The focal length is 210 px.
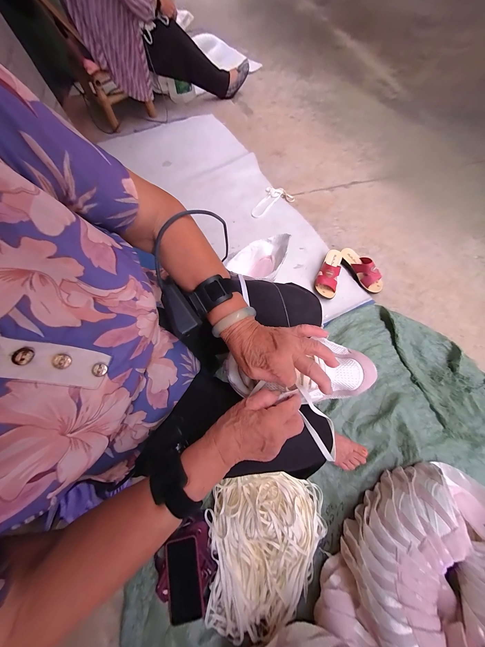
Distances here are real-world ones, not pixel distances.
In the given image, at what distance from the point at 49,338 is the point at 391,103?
7.722 ft

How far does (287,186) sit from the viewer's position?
1.11 metres

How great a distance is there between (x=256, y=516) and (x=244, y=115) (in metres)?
2.04

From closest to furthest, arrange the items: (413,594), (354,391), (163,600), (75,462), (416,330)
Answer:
(75,462) → (354,391) → (413,594) → (163,600) → (416,330)

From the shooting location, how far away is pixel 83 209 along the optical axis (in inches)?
7.74

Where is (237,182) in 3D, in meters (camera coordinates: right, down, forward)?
(-0.029, -0.771, 1.160)

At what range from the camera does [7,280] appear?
147mm

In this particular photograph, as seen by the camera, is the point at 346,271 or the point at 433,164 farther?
the point at 433,164

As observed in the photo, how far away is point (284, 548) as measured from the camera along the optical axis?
1.726 feet

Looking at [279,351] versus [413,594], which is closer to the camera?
[279,351]

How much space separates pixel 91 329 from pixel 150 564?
76.8cm

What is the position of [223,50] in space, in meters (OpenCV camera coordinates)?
(-0.143, -2.070, 1.608)

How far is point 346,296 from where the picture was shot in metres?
0.86

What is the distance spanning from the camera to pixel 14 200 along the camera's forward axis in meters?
0.14

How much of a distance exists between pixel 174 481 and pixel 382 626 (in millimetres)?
566

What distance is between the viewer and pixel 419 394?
71.5cm

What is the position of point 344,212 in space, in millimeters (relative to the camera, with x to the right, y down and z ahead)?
(504, -550, 1049)

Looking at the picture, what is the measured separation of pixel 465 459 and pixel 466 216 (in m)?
1.06

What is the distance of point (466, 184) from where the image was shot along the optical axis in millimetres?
1217

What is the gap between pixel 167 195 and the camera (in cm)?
28.0

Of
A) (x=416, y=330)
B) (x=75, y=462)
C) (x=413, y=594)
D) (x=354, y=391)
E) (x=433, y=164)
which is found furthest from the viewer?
(x=433, y=164)

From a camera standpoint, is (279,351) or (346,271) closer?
(279,351)

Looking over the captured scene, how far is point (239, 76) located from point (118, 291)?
1909mm
